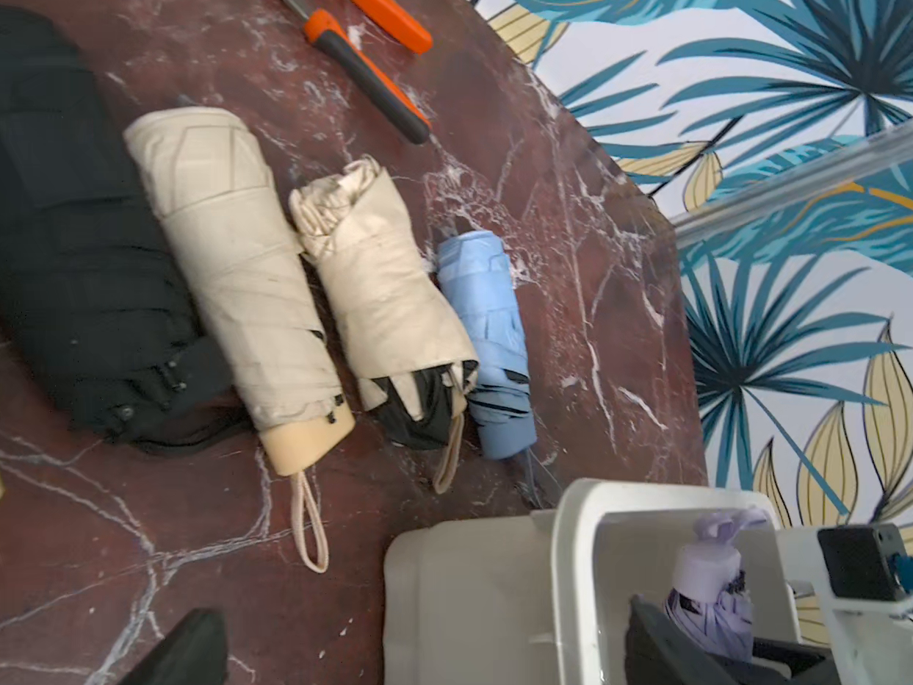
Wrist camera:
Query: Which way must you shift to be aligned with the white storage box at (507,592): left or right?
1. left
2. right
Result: 2
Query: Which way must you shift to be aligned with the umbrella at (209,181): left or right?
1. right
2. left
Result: 2
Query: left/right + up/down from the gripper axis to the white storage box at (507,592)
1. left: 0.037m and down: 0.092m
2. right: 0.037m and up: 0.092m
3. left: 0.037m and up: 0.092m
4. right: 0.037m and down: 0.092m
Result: 4
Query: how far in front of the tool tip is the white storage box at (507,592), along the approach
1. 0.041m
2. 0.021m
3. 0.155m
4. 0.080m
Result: 4
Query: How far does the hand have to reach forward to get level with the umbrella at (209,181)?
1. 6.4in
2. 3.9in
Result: 1
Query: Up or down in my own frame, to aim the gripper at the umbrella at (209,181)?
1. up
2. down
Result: 1
